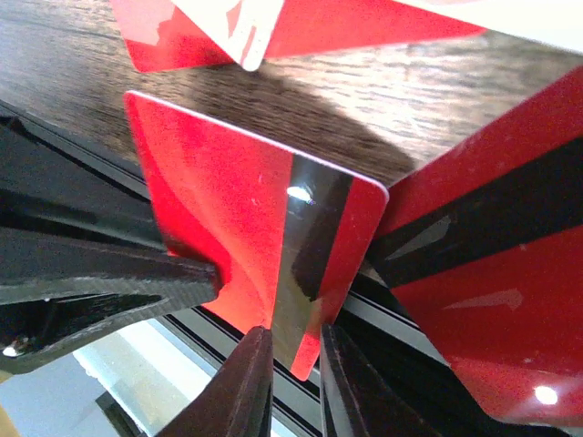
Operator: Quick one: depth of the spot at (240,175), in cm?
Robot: About 7.3 cm
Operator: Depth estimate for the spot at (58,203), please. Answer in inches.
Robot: About 3.7 in
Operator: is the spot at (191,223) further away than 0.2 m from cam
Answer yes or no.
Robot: No
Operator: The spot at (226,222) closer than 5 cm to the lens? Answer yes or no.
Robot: No
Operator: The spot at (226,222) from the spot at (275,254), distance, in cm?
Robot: About 1.4 cm
